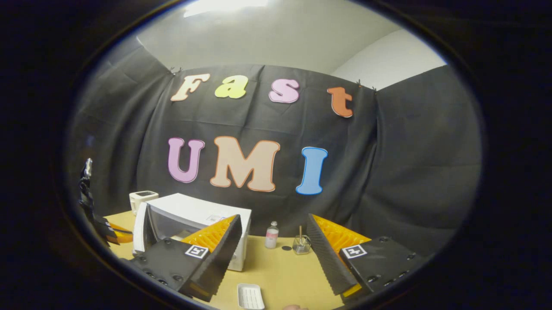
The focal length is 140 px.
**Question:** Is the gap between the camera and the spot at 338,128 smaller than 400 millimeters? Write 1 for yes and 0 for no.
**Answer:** 0

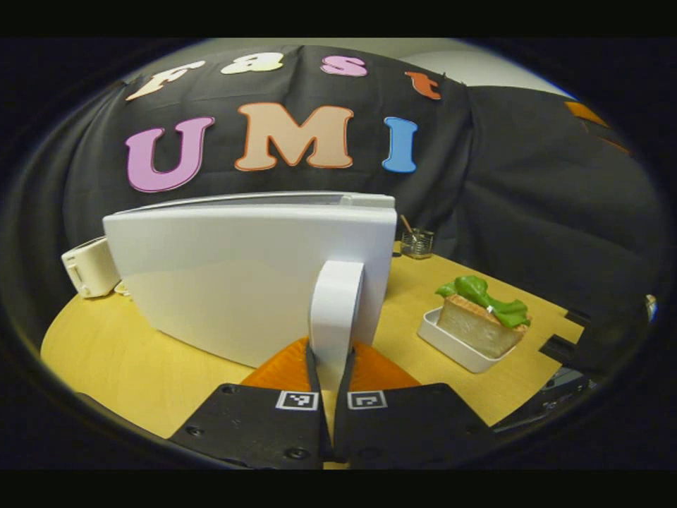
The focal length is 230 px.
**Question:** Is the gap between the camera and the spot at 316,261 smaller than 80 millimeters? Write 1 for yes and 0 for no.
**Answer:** 0

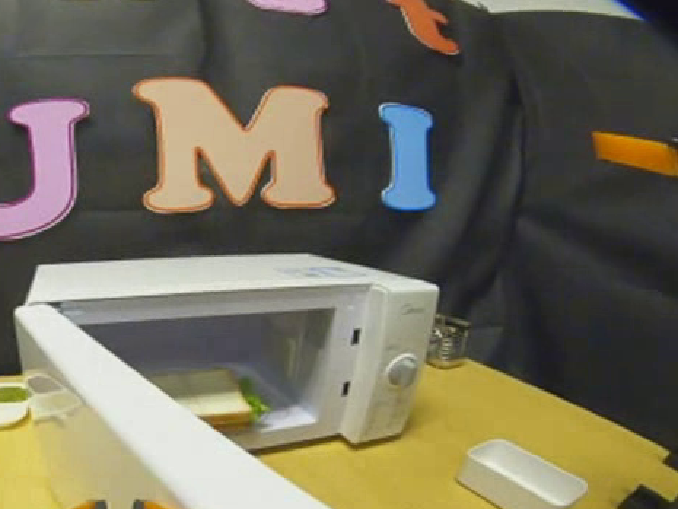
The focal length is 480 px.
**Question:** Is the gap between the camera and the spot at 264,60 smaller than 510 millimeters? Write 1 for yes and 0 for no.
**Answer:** 0

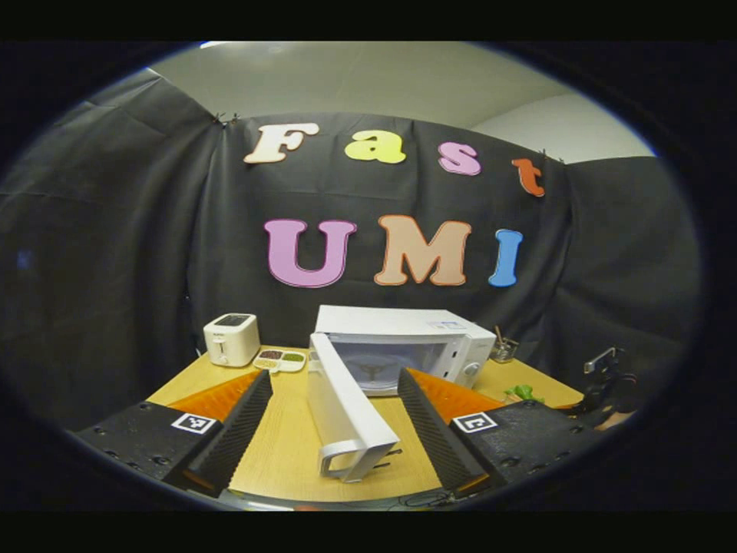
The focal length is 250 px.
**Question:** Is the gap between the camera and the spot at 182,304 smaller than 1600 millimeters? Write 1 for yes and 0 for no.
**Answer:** 1

